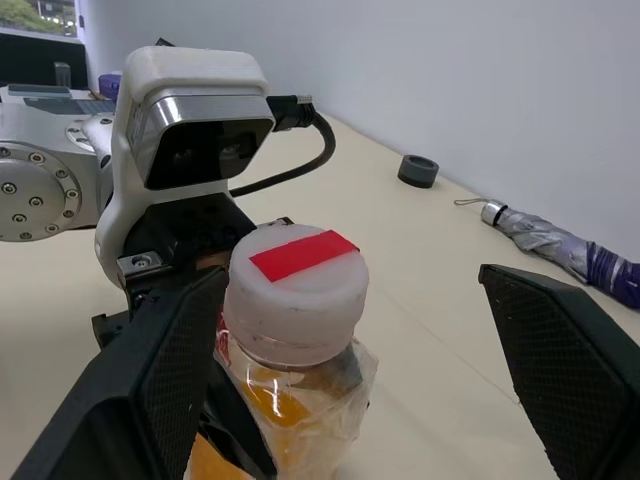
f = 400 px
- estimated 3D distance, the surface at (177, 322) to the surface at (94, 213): 18.0 cm.
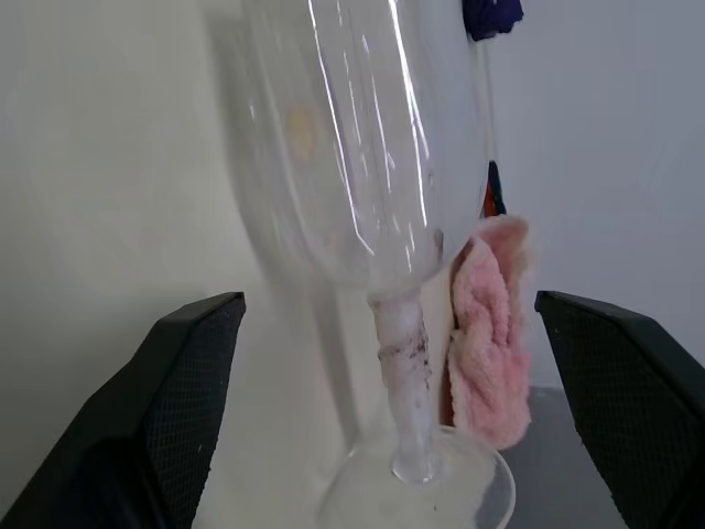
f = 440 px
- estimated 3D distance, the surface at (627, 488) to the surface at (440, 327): 26.7 cm.
